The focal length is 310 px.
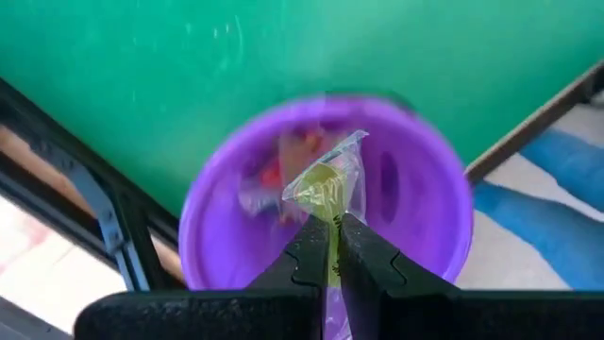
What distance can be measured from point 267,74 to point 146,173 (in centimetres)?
14.4

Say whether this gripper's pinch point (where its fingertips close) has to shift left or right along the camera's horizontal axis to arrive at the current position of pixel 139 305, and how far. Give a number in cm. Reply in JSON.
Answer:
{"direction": "left", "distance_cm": 2.9}

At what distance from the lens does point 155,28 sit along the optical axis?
0.241 metres

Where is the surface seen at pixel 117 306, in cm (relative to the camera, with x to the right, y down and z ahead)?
(-2.2, 1.6, 3.5)

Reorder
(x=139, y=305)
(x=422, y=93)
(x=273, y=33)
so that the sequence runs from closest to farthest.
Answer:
(x=139, y=305) < (x=273, y=33) < (x=422, y=93)

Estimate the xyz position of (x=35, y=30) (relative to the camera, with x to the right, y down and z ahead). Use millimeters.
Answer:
(-207, -109, 233)

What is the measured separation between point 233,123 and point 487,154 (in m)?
0.258

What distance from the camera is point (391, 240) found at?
0.242 m

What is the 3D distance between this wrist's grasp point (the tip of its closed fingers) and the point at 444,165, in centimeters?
8.5

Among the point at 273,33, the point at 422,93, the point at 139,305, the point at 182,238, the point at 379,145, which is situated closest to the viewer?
the point at 139,305

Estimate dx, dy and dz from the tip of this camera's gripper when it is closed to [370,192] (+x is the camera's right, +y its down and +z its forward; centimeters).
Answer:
(4.8, -0.2, 16.0)

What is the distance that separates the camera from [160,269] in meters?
0.243

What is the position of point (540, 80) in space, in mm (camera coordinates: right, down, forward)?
(229, -90, 294)

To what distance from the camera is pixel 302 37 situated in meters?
0.256

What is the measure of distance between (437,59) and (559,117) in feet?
0.497

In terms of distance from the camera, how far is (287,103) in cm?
27.3

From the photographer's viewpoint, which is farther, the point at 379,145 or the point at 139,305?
the point at 379,145

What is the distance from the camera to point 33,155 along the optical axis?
261 millimetres

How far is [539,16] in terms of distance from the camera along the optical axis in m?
0.272

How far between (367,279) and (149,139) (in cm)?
26.0

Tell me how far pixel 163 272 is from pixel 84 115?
0.491ft

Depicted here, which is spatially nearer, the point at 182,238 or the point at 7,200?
the point at 182,238

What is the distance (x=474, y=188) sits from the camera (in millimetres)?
329

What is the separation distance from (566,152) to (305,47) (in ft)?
0.971

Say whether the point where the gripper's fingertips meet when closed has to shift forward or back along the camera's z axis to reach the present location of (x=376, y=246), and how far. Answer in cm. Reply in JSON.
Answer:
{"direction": "back", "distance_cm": 3.2}

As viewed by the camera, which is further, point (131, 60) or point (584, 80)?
point (584, 80)

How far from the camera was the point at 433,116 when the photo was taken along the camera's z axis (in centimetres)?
29.4
